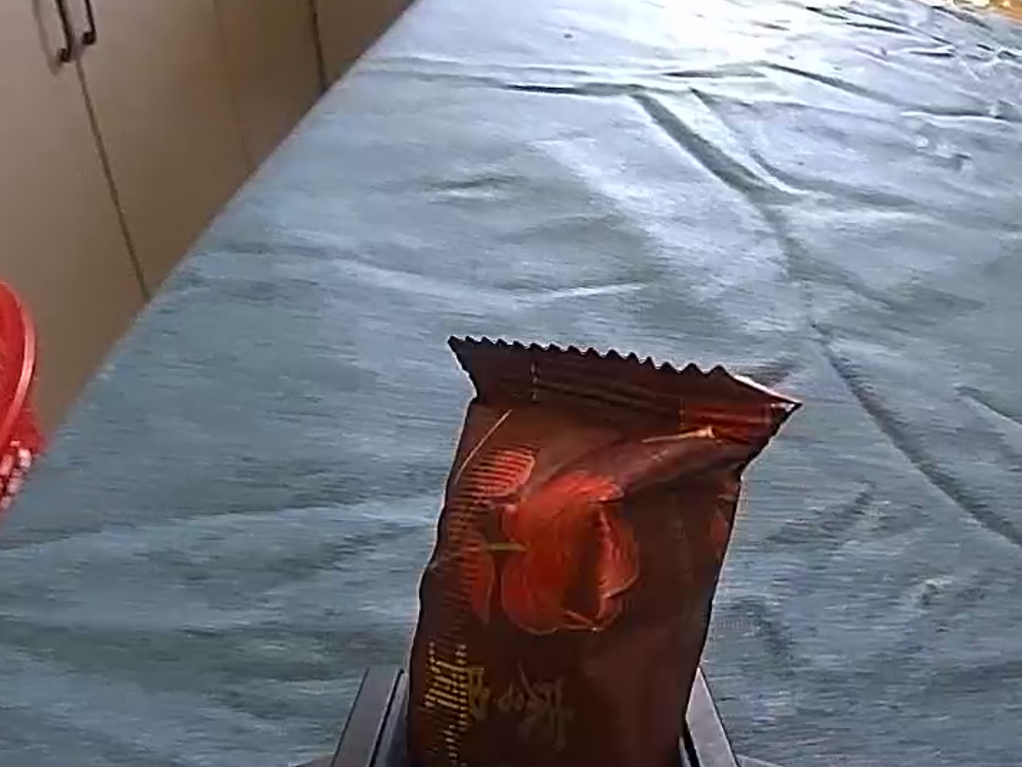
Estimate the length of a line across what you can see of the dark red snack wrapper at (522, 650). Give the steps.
Real size ≈ 3.2 cm
Endpoints: (417, 628), (691, 686)
Size in the image = sqrt((691 - 417)^2 + (686 - 628)^2) = 280 px
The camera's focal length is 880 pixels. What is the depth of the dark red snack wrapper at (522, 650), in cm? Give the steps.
Distance from the camera = focal length * real size / size in the image = 880 * 3.2 / 280 = 10.1 cm
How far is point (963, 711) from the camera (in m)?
0.179
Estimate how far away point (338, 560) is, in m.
0.209
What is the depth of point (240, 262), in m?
0.295
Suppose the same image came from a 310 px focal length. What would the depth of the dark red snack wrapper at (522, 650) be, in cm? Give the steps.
Distance from the camera = focal length * real size / size in the image = 310 * 3.2 / 280 = 3.5 cm
